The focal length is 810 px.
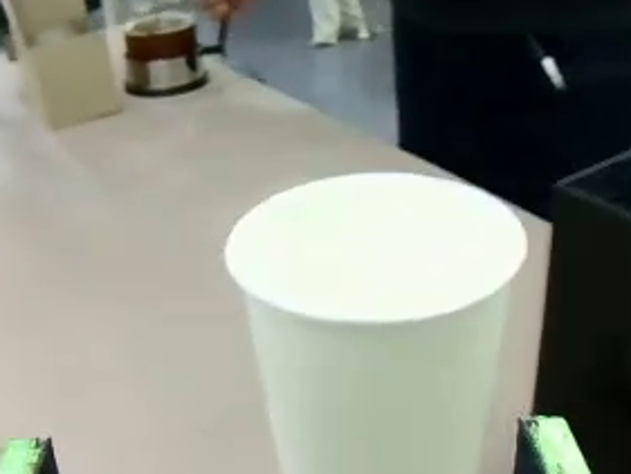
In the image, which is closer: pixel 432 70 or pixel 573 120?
pixel 573 120

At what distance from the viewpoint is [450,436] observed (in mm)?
241

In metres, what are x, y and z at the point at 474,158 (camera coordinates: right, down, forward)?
(0.160, -0.079, 0.809)

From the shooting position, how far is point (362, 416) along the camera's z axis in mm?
227

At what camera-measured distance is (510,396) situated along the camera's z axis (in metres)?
0.417

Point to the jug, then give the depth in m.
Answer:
(153, 21), 0.893 m

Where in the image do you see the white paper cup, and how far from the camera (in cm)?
[371, 360], 21.4 cm

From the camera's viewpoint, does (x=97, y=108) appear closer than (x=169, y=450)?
No

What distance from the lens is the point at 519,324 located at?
473 millimetres

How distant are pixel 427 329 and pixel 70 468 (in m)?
0.249

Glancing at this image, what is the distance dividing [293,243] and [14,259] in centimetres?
37.7

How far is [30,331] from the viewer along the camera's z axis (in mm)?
496

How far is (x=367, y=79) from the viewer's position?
396.3 centimetres

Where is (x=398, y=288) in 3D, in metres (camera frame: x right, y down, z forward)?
(0.028, 0.018, 0.278)

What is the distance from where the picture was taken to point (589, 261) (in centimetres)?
31.5

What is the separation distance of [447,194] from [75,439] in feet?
0.818

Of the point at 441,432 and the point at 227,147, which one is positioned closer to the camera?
the point at 441,432

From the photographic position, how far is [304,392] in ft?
0.755

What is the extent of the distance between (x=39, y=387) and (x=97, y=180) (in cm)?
28.3
